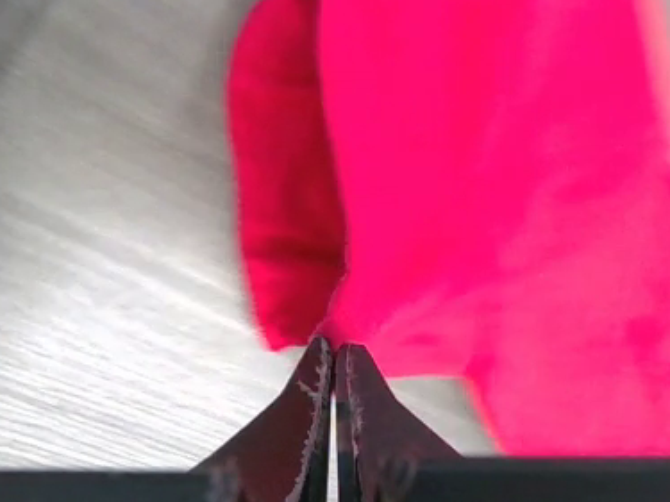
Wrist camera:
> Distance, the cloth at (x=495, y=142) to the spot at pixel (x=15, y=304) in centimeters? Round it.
20cm
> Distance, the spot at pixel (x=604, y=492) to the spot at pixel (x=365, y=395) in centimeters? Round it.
8cm
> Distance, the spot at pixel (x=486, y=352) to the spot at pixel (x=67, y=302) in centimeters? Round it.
19cm
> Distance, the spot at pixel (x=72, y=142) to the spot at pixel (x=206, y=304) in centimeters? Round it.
8cm
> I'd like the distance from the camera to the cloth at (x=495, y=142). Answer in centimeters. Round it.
29cm
